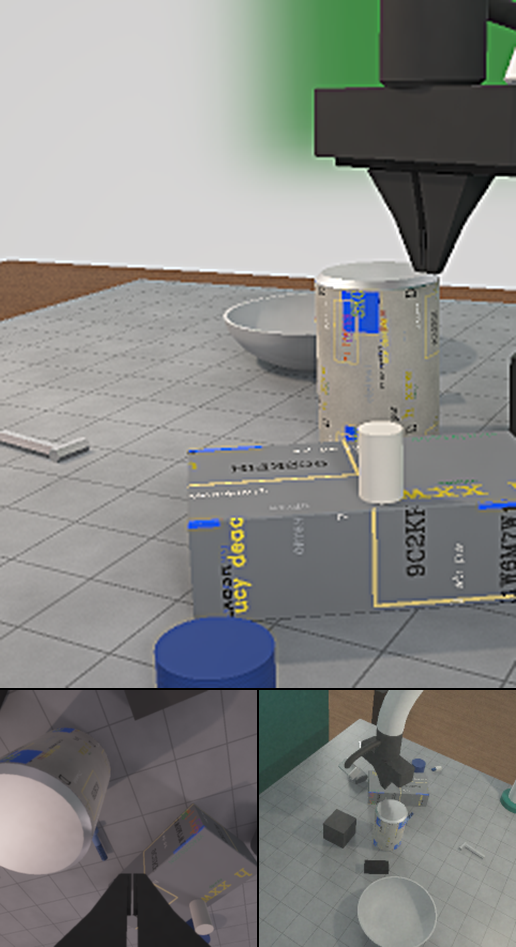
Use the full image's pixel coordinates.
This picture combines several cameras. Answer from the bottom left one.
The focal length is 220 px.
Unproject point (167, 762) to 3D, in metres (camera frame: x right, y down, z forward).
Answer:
(0.038, -0.055, 0.209)

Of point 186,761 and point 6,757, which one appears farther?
point 186,761

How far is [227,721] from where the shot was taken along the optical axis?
0.19 metres

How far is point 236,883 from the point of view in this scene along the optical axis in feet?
0.74

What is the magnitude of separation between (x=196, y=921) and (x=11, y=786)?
0.21 m

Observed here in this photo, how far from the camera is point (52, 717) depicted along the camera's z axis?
7.59 inches

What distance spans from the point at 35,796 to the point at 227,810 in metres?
0.20

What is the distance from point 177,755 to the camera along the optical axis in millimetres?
206

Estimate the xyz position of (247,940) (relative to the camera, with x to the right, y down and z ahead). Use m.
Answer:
(0.205, 0.209, 0.365)

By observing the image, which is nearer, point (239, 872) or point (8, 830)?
point (8, 830)

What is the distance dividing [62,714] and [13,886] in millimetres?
242

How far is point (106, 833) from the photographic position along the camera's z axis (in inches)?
10.10

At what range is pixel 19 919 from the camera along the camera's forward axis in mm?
349

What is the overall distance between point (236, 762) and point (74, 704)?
15.8cm

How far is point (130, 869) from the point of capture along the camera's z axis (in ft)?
0.89

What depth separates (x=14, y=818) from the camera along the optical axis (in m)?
0.12
